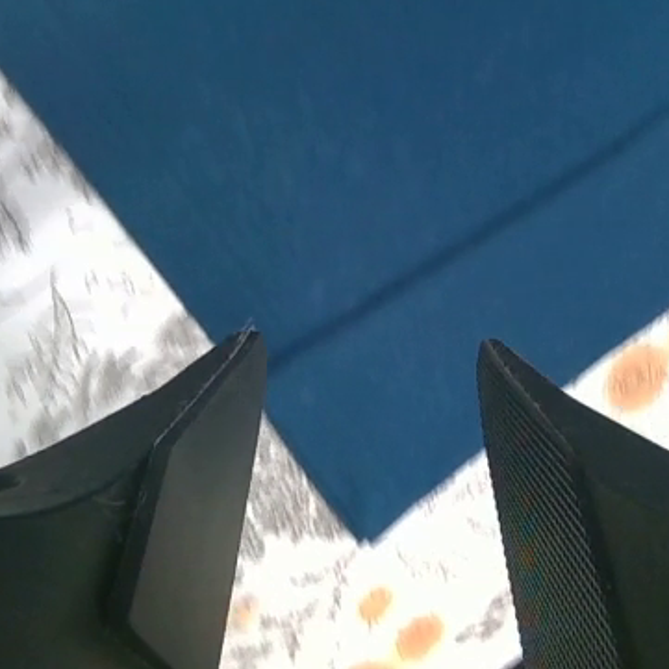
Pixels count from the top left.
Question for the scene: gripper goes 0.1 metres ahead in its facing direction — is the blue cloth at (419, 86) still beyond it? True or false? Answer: True
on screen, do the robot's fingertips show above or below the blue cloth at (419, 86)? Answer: Below
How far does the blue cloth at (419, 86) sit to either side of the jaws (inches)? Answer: Right: 0.8 inches
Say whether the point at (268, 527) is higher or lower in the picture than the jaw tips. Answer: Lower
